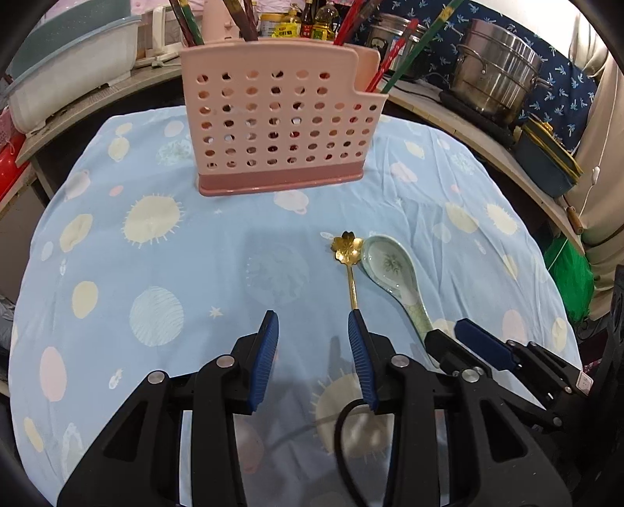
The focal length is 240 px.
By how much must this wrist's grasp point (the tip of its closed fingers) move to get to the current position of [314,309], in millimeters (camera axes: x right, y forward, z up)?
(2, 38, -5)

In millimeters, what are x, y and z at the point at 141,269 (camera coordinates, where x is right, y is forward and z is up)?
(-140, 160, -13)

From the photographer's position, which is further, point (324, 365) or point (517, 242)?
point (517, 242)

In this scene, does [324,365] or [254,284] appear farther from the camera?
[254,284]

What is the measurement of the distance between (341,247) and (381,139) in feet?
0.725

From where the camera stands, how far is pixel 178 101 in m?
0.552

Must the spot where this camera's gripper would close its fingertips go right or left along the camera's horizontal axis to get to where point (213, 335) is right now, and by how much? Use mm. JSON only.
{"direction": "left", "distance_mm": 67}

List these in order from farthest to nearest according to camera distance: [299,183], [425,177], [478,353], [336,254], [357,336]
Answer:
[425,177], [299,183], [336,254], [478,353], [357,336]

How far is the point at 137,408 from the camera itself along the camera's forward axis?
0.049 m

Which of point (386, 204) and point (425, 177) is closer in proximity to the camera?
point (386, 204)

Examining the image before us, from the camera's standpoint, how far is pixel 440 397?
0.063m

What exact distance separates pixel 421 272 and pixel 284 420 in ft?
0.541

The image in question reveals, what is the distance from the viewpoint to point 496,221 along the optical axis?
0.268m

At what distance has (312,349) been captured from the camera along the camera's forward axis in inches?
5.96

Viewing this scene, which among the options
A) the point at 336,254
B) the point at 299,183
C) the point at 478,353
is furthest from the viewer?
the point at 299,183

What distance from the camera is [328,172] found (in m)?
0.242

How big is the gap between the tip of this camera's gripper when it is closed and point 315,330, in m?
0.034

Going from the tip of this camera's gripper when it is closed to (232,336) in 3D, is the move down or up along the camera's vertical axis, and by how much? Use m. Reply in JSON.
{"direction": "down", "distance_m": 0.021}

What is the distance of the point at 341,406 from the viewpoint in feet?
0.428

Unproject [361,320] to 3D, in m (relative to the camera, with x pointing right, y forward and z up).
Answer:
(0.023, 0.108, -0.032)

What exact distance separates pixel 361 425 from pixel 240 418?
7.6 centimetres

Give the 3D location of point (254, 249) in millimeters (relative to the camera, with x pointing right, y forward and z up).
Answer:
(-47, 190, 3)

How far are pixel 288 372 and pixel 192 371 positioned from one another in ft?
0.209

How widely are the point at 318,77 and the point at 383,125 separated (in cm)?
23.4

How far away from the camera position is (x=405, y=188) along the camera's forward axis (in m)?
0.263

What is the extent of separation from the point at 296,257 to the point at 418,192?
6.86 inches

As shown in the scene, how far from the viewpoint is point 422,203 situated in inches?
9.72
